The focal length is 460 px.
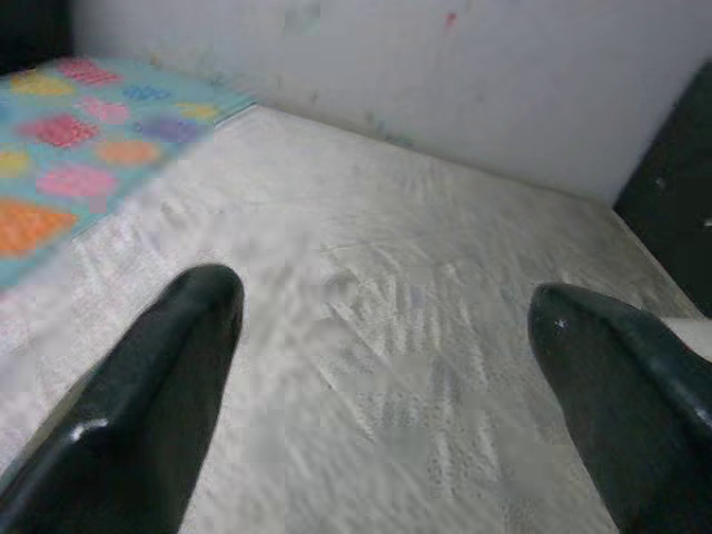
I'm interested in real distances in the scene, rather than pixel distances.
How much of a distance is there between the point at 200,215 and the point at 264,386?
397 millimetres

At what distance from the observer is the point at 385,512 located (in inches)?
17.88

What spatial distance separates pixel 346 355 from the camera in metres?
0.618

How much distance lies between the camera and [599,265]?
3.506 feet

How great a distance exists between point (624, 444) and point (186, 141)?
110.9 cm

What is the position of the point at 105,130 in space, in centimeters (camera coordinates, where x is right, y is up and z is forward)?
(-55.8, 29.9, 97.8)

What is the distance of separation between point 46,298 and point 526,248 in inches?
36.05

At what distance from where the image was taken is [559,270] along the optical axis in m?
0.995

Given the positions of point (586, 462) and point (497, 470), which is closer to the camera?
point (586, 462)

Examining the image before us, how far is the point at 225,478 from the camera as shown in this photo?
1.445 ft

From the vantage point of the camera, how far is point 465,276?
87.3 centimetres

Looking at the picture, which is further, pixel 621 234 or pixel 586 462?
pixel 621 234

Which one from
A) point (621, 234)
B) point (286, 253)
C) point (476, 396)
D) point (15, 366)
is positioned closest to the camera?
point (15, 366)

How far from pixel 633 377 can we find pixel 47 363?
585 millimetres

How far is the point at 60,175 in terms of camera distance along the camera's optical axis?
0.807 m

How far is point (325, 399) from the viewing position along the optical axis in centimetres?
54.8

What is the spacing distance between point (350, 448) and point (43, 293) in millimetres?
437

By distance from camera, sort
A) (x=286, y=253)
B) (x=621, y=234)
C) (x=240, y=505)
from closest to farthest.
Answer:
(x=240, y=505), (x=286, y=253), (x=621, y=234)

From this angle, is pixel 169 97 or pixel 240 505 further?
pixel 169 97

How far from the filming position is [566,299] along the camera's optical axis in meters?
0.090

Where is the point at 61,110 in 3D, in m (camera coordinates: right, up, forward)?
(-0.666, 0.349, 0.998)

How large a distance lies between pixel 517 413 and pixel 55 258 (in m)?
0.680

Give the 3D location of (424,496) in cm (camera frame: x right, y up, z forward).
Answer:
(6.6, -24.3, 47.9)
